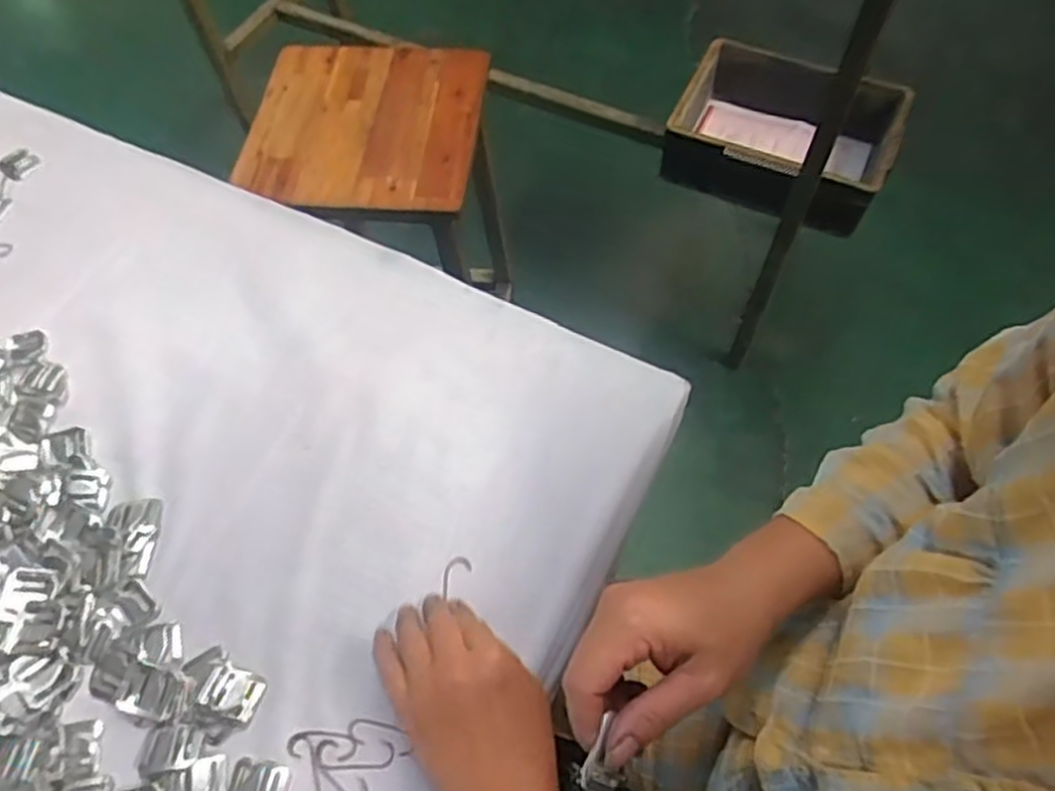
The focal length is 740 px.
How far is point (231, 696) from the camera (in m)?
0.460
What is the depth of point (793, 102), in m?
1.178
